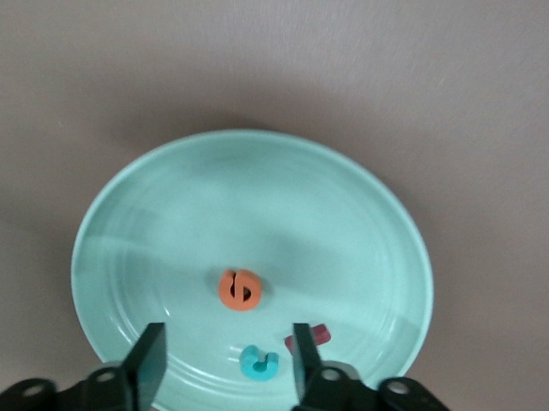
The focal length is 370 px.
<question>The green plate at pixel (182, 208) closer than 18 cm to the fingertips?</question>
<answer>yes</answer>
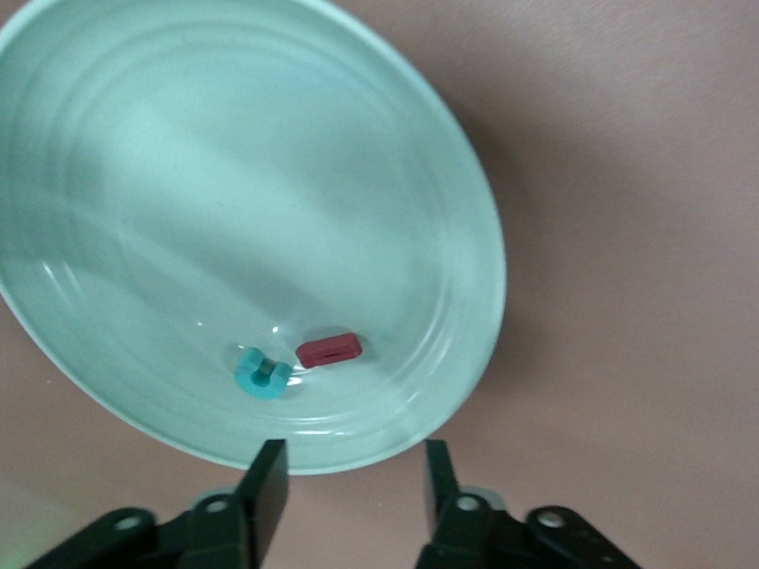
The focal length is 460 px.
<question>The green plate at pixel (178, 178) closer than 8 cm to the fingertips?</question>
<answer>no</answer>
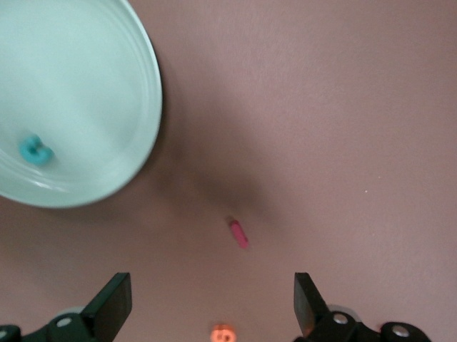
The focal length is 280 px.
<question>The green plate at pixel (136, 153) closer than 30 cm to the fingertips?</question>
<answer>yes</answer>
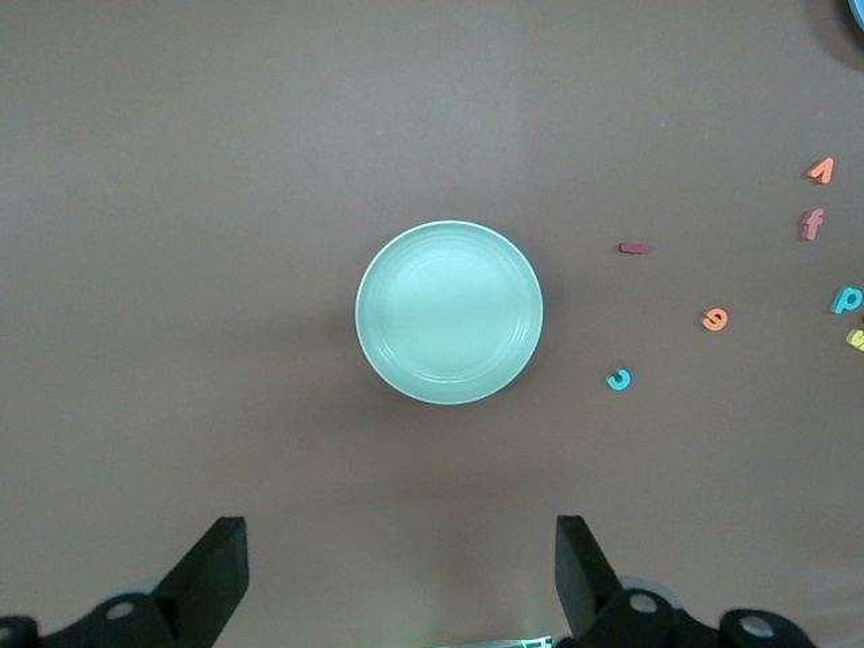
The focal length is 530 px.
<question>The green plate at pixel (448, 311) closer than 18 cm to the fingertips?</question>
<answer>no</answer>
